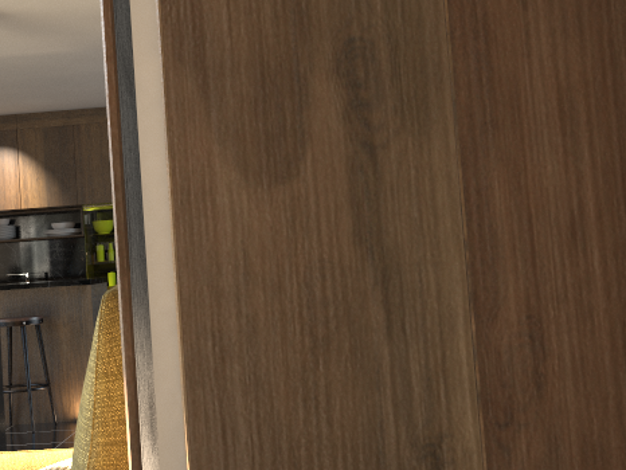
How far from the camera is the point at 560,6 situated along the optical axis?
49.2 inches

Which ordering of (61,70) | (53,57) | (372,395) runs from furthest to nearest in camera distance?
(61,70) → (53,57) → (372,395)

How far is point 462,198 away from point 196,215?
0.28 meters

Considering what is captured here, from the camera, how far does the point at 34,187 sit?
11650 millimetres

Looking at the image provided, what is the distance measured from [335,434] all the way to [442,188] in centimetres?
28

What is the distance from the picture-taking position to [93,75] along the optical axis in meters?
9.67

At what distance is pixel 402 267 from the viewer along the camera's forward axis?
125cm

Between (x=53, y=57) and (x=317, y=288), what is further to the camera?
(x=53, y=57)

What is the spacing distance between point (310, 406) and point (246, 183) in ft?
0.78

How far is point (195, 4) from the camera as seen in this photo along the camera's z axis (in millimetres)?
1246

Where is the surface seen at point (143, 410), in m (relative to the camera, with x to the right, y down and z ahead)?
(-0.20, 0.20, 1.39)

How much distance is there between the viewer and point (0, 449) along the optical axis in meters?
6.79

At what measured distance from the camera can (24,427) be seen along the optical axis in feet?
28.1

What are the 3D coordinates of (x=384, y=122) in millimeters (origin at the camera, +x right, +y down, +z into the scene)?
(74, -117, 1246)

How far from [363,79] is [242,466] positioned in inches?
16.5

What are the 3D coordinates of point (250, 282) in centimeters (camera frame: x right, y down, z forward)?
(-7, 5, 124)

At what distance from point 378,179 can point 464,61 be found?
0.15 metres

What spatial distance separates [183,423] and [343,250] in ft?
0.80

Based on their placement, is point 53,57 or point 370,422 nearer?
point 370,422

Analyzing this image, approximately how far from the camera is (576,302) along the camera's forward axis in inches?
49.0

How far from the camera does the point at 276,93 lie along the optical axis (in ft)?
4.09

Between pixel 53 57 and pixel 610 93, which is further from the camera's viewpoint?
pixel 53 57

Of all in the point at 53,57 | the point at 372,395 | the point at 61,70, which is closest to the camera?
the point at 372,395
